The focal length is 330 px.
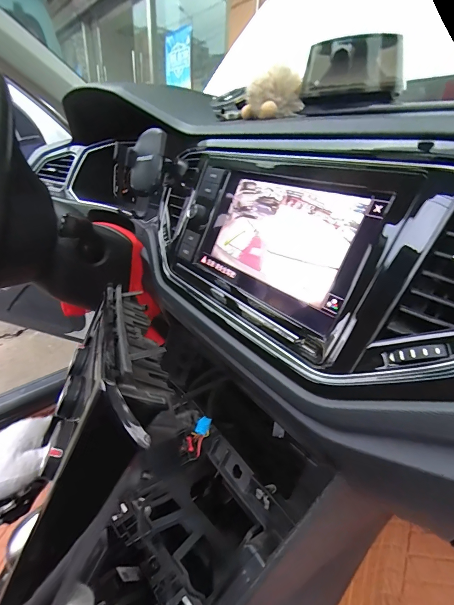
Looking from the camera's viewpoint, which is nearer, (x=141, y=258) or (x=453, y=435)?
(x=453, y=435)

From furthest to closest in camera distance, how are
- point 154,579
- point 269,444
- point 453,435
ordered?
point 269,444 > point 154,579 > point 453,435

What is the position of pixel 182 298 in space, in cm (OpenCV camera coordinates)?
(-4.9, -0.5, 36.1)

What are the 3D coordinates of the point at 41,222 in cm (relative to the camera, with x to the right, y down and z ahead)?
(-24.9, -10.7, 43.7)

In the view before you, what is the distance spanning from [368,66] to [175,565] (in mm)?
547

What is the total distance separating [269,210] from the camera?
0.294 metres

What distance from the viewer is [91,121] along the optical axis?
566 millimetres

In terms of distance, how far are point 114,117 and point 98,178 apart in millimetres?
216

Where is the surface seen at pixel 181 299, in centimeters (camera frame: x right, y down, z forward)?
(-5.1, -0.4, 36.2)

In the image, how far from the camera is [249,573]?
0.285 meters

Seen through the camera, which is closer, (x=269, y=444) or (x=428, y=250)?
(x=428, y=250)

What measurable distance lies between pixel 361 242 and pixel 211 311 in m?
0.152

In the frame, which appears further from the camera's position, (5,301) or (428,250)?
(5,301)

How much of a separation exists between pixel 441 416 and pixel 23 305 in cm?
127.1

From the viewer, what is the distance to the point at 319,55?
0.313 m

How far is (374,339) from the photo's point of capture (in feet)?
0.669

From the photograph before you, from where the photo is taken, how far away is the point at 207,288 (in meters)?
0.333

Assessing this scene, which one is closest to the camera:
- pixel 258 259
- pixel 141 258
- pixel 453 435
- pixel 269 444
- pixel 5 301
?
pixel 453 435

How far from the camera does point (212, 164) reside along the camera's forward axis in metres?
0.361

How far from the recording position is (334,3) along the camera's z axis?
123.1 cm

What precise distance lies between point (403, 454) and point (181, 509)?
1.121ft

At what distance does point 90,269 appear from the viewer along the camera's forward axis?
509 mm

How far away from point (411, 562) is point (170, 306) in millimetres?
685
